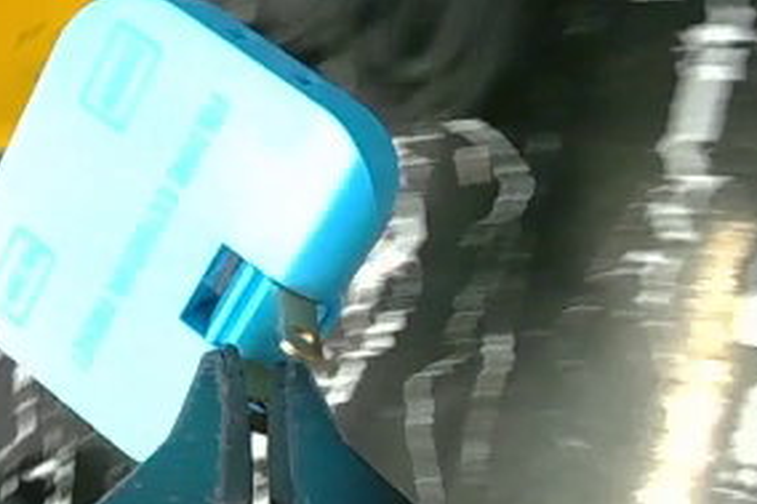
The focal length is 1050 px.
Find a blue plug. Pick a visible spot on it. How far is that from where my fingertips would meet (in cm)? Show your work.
Where the fingertips would meet: pixel (261, 379), depth ~ 14.9 cm
Blue plug: pixel (190, 198), depth ~ 14.9 cm
Forward = object depth - fingertip depth = 14.9 - 14.9 = 0.0 cm
Right of the fingertips ~ -1.0 cm
Down from the fingertips ~ -2.6 cm
Distance = sqrt(forward**2 + right**2 + down**2) = sqrt(0.0**2 + (-1.0)**2 + (-2.6)**2) = 2.8 cm
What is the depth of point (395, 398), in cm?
33.5
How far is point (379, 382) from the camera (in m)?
0.34
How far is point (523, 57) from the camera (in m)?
0.30
